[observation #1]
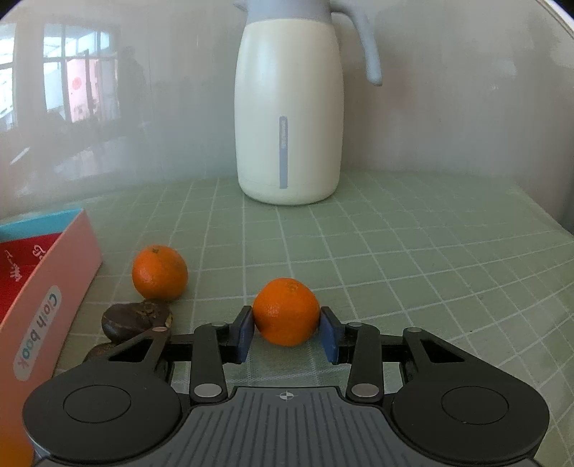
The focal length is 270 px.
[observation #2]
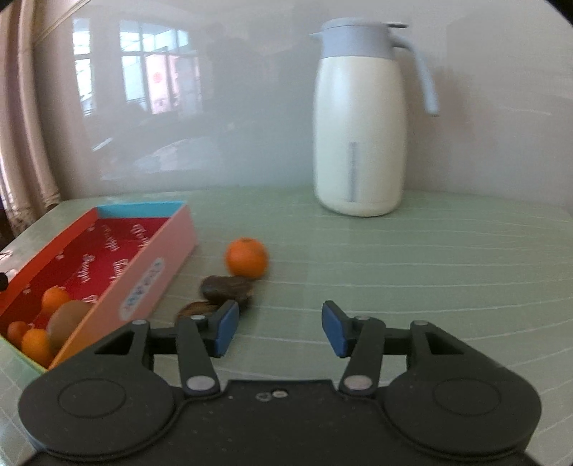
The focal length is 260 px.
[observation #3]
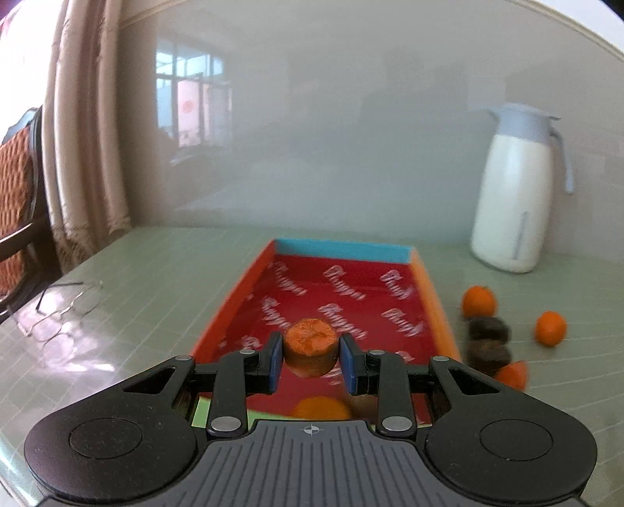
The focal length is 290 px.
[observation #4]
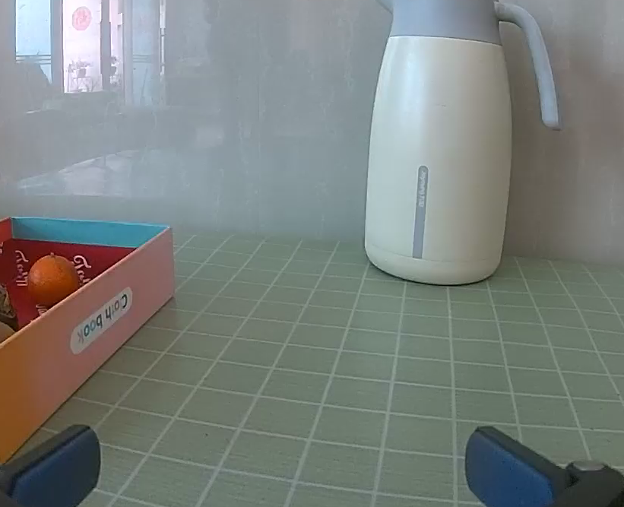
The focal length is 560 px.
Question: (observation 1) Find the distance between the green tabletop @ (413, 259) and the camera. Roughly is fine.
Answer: That's 9 inches.

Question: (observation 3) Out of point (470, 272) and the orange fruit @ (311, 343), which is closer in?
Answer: The orange fruit @ (311, 343) is closest.

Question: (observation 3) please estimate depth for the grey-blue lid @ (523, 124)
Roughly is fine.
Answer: Somewhere near 12 inches.

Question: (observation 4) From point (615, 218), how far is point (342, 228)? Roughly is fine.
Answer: The distance is about 12 inches.

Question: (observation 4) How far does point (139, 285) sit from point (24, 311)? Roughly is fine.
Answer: They're about 4 inches apart.

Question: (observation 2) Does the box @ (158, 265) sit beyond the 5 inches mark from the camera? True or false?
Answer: true

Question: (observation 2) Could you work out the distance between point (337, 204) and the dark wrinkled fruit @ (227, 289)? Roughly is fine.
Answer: Best guess: 8 inches.

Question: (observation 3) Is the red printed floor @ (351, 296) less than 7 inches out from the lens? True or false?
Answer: false

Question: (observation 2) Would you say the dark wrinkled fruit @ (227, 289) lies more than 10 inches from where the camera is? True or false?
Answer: false

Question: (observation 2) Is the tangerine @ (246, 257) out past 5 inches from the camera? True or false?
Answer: true

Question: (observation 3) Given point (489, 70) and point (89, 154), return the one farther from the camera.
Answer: That would be point (89, 154).

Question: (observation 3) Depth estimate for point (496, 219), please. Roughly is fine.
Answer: Looks like 15 inches.

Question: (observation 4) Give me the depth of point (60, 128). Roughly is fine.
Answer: Roughly 26 inches.

